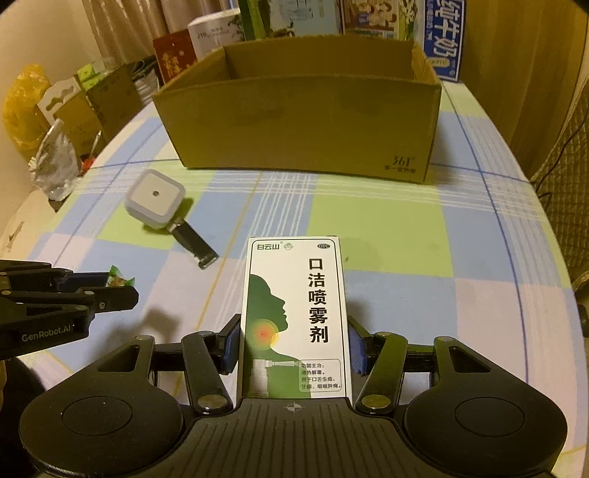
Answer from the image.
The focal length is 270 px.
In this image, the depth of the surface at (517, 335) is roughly 0.179 metres.
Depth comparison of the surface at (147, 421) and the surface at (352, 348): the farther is the surface at (352, 348).
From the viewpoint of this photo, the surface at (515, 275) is 0.216 metres away.
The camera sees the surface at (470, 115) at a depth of 0.408 metres.
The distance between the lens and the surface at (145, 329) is 0.232 metres.
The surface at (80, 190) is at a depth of 0.421 metres.
